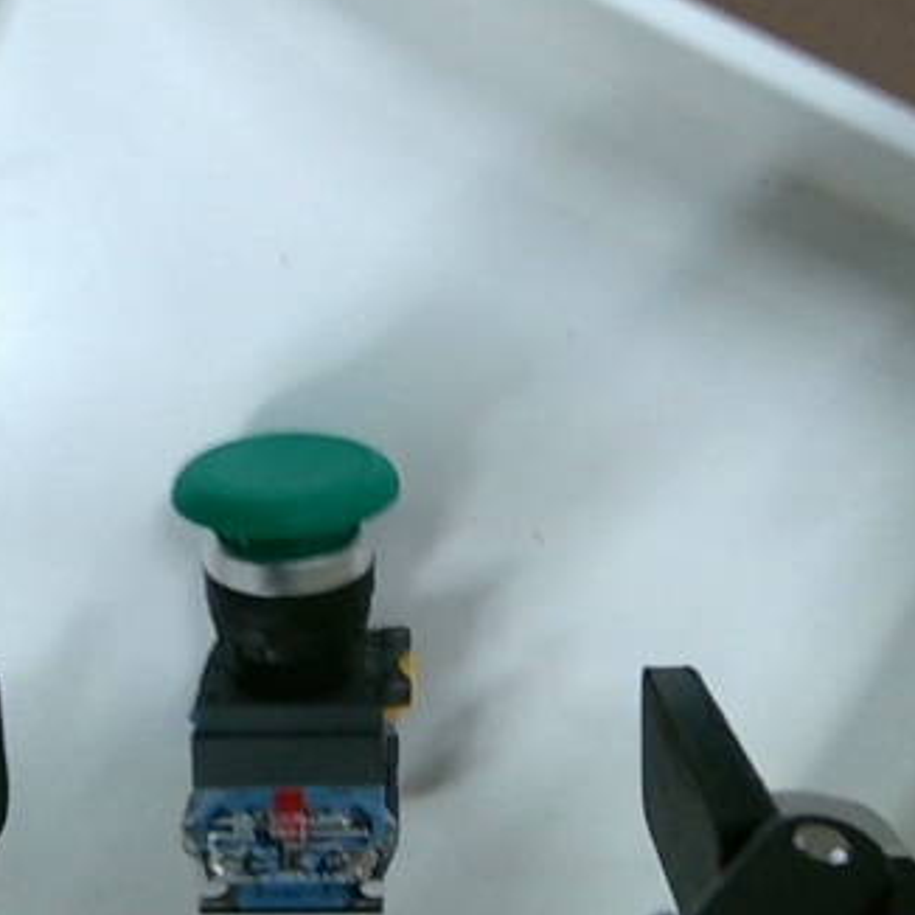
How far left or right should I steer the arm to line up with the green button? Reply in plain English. Looks like 0.7 centimetres left.
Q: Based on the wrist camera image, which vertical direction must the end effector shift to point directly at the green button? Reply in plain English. Up, in the camera frame.
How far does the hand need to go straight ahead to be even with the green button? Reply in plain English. Still 1.8 centimetres.
